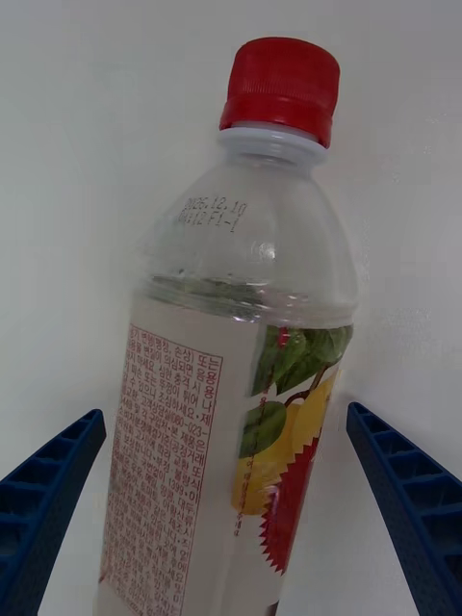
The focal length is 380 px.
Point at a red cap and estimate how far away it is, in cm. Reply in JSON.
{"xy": [288, 82], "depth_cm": 9.3}
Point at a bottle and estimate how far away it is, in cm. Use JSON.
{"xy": [240, 328], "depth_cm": 8.8}
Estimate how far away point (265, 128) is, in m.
0.097
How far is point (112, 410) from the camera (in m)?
0.181
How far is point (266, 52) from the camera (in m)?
0.093
